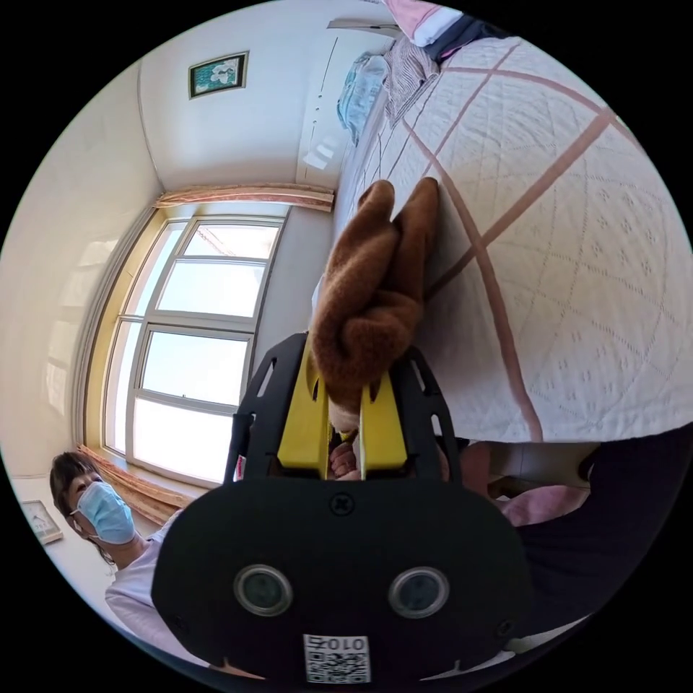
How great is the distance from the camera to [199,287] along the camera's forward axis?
1556 mm

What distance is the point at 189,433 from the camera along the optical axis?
50.83 inches

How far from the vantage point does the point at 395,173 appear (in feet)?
1.06

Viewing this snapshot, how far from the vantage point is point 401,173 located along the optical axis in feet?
0.97

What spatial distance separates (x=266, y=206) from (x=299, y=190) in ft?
1.38

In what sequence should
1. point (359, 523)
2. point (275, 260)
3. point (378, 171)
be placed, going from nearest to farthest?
point (359, 523), point (378, 171), point (275, 260)

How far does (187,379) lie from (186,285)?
91.0cm

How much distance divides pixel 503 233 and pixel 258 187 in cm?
238.7

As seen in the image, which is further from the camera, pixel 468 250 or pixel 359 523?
pixel 468 250

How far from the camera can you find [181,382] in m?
1.37

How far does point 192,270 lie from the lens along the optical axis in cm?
157.9

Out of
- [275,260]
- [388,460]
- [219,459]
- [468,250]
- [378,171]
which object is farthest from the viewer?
[275,260]

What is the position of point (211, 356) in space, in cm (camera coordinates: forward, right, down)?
(148.2, -113.9, 3.4)

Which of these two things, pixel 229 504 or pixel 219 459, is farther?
pixel 219 459

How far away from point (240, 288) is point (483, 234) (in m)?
1.94

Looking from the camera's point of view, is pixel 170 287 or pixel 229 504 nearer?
pixel 229 504

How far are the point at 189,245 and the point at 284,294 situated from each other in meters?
1.49

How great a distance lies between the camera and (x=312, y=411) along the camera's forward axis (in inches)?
2.93

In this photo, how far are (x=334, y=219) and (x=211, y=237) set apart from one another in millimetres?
1415

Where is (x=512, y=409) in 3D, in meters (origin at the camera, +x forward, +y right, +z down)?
(0.109, 0.115, 0.040)

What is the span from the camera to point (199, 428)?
1325 millimetres

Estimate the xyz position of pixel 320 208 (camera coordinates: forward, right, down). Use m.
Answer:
(1.725, -0.262, -1.447)

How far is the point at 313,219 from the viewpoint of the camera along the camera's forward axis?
175.0cm
